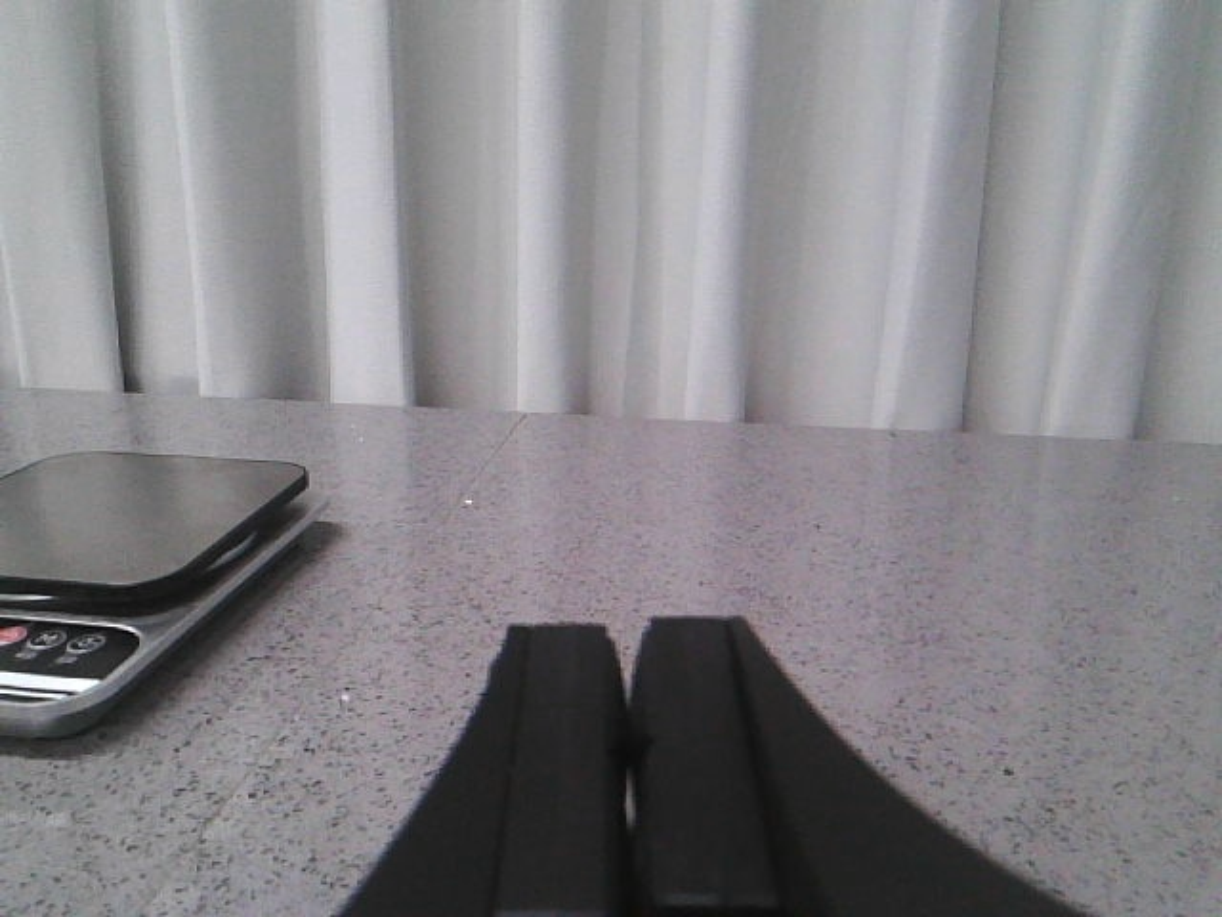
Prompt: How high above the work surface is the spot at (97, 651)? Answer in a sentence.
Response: Its height is 0.022 m.

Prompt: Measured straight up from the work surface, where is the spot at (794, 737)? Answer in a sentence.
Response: It's 0.138 m up.

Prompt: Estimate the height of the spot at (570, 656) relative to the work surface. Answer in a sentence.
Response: It's 0.137 m up.

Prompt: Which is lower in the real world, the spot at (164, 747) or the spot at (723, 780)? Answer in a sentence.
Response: The spot at (164, 747) is lower.

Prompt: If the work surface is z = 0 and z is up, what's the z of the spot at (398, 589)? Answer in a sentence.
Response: It's 0.000 m up.

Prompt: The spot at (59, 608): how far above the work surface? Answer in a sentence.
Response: Its height is 0.024 m.

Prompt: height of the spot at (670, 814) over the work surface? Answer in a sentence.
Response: Its height is 0.136 m.

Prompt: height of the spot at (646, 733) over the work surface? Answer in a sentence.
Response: It's 0.135 m up.

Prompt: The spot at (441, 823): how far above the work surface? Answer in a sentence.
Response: It's 0.137 m up.

